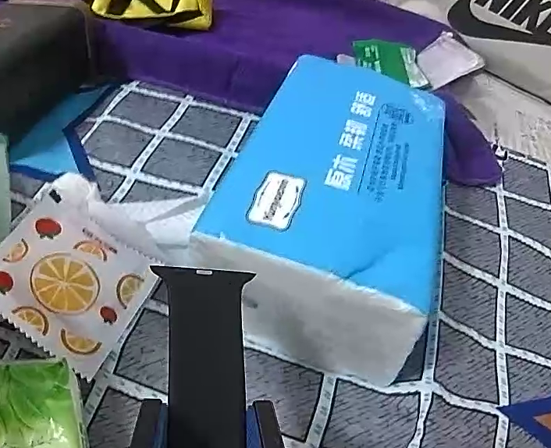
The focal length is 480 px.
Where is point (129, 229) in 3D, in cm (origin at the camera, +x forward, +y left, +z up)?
(21.5, 6.7, -0.2)

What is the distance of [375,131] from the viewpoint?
211 mm

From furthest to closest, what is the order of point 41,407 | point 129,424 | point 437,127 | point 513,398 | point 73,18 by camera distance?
point 73,18 > point 437,127 > point 513,398 > point 129,424 > point 41,407

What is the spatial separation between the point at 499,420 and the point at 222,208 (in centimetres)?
14.6

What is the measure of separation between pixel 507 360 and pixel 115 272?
188 mm

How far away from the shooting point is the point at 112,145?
0.893 feet

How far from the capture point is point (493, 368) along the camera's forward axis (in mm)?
201

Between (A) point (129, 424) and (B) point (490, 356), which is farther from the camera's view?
(B) point (490, 356)

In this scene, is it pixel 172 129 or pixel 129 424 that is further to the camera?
pixel 172 129

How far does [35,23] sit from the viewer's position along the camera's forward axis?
0.860 ft

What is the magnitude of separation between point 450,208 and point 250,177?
0.467 ft

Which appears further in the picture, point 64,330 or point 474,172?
point 474,172

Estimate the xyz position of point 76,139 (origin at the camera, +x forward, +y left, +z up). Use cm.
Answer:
(27.3, 11.9, 5.5)

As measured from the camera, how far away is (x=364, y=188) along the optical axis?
0.600ft

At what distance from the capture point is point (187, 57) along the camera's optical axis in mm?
300

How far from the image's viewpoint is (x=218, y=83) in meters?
0.305

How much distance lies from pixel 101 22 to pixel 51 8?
37 mm

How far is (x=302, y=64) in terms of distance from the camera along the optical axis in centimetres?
25.6

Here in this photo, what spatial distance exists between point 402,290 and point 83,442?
0.394ft

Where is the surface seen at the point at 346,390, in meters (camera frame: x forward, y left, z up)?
(0.183, -0.030, -0.065)

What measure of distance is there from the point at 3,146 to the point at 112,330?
0.098m

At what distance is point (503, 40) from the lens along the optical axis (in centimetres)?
40.4

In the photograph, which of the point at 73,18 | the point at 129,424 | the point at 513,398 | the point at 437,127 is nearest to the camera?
the point at 129,424
